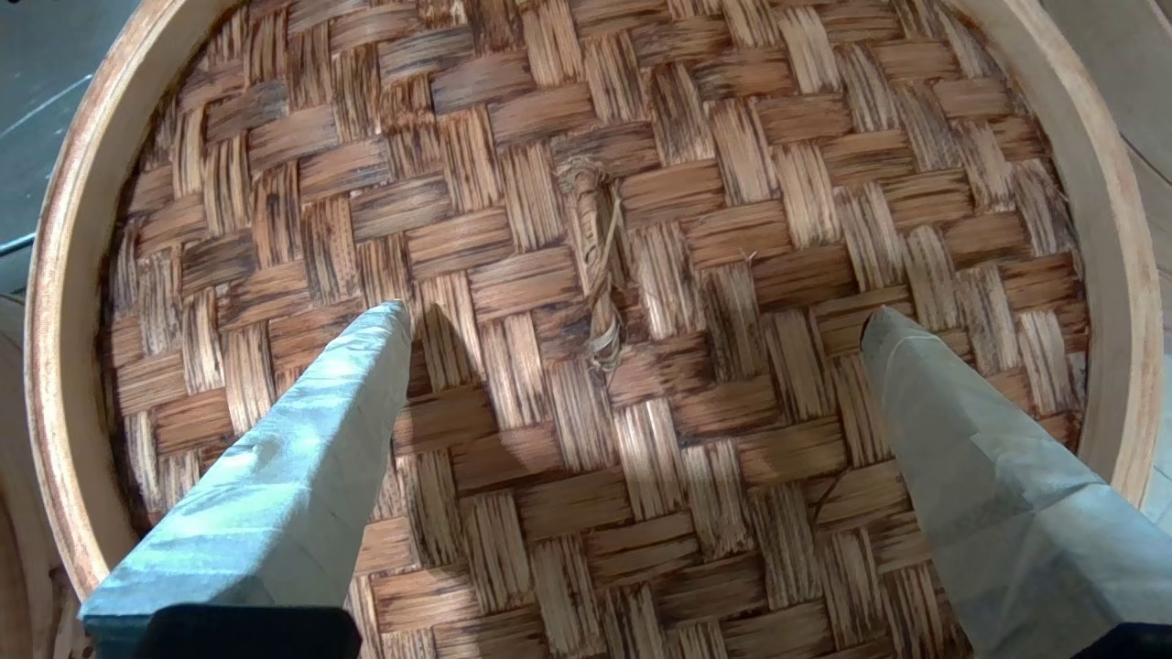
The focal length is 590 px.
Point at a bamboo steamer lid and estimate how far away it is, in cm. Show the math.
Location: (645, 184)
Edge pixels: (101, 329), (1089, 329)
Apparent span = 1089 - 101 = 988 px
Physical span: about 24.6 cm
Depth = focal length * physical span / apparent span = 590 * 24.6 / 988 = 14.7 cm
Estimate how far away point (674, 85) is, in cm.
14.6
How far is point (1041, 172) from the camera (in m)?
0.147
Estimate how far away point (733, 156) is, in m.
0.142
